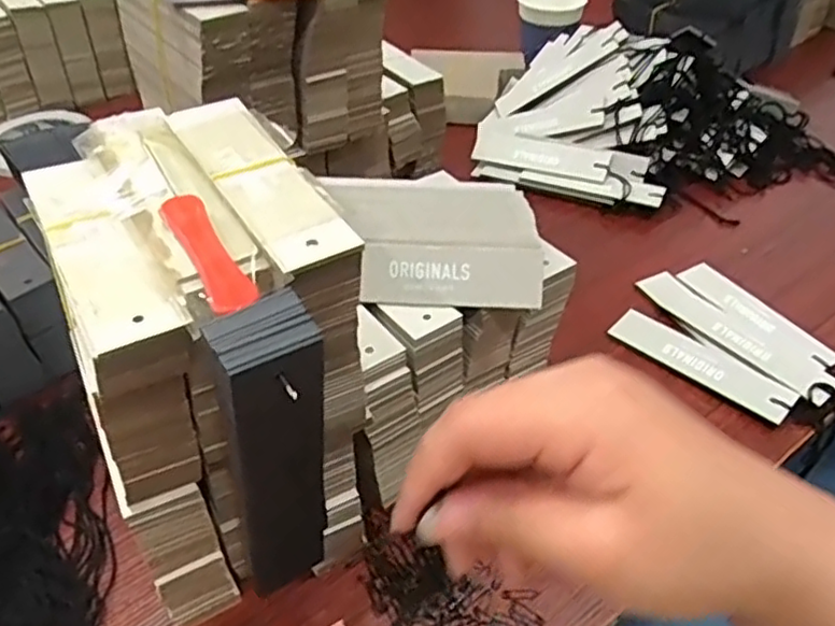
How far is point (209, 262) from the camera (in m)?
0.244
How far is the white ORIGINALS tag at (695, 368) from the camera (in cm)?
49.0
